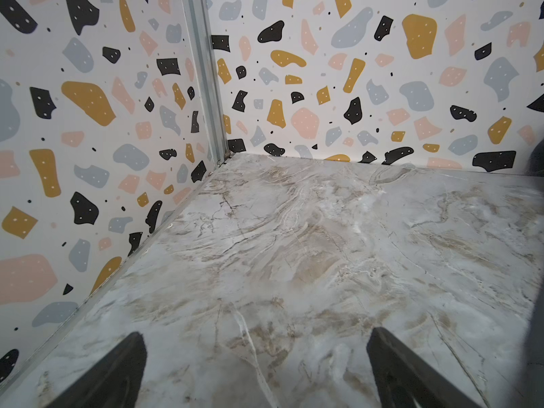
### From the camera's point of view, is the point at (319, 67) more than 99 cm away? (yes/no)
No.

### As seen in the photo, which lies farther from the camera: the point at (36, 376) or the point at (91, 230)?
The point at (91, 230).

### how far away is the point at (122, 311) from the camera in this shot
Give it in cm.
22.1 cm.

